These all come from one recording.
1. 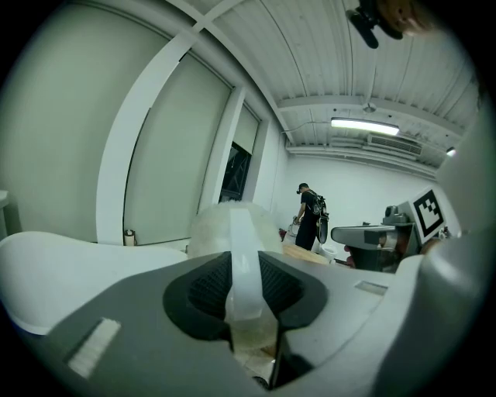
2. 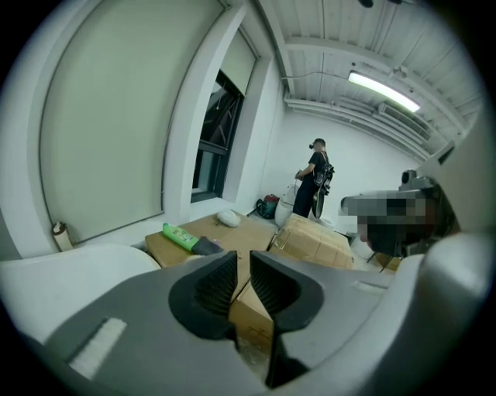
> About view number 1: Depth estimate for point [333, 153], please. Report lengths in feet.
Approx. 7.9 feet
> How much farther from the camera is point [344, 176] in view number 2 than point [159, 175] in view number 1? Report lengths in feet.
4.3 feet
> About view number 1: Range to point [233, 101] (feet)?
Approx. 4.4 feet
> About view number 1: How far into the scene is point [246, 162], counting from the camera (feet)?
Approx. 7.1 feet
